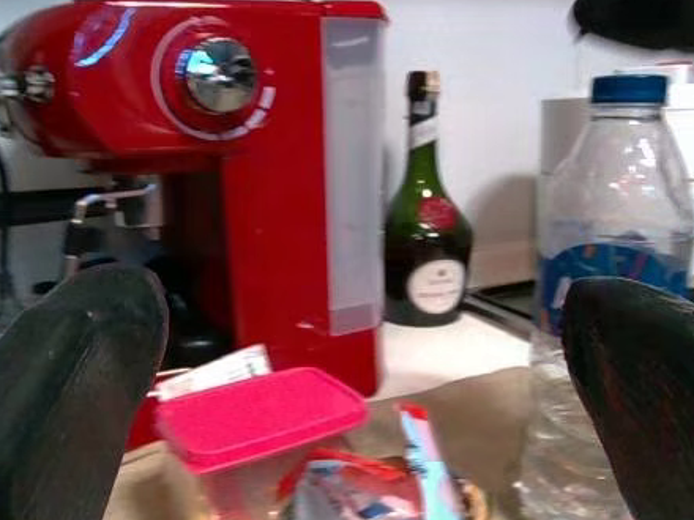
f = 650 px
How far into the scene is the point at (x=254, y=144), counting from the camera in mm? about 396 millimeters
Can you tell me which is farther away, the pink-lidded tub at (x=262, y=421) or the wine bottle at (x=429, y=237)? the wine bottle
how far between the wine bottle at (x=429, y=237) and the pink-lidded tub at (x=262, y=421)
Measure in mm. about 331 millimeters
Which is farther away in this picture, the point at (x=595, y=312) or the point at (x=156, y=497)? the point at (x=156, y=497)
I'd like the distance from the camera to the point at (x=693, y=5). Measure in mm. about 213 millimeters
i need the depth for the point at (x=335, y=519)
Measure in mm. about 200 millimeters
